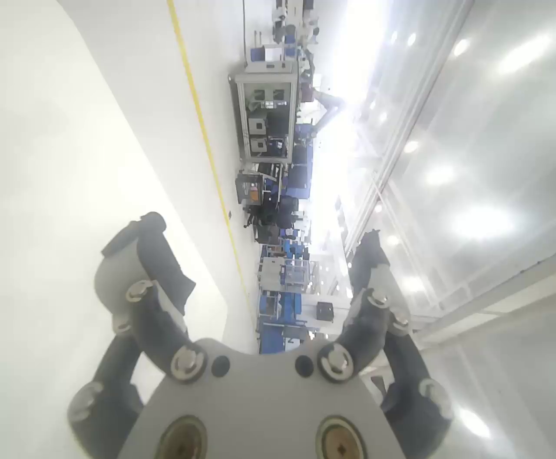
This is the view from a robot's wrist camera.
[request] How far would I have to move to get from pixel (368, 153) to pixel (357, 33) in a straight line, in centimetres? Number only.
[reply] 224.3
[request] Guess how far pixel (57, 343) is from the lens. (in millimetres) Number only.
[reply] 227
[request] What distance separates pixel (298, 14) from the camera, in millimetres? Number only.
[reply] 3604
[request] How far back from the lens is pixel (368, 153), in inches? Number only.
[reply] 169.1
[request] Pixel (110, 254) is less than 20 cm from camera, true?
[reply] yes
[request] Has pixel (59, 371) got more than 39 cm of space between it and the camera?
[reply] no
